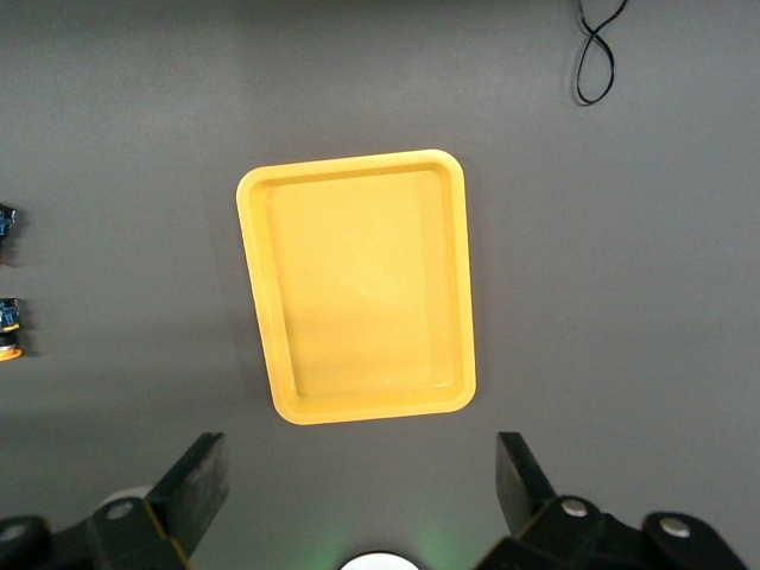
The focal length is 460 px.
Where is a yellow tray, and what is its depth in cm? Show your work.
Pixel: (354, 242)
Edges: (347, 158), (372, 418)
Apparent size = sqrt((372 - 347)^2 + (418 - 158)^2) = 261 px
True size ≈ 33.3 cm
Depth = focal length * true size / apparent size = 460 * 33.3 / 261 = 58.7 cm
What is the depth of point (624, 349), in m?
0.608
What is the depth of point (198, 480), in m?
0.129
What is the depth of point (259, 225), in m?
0.553
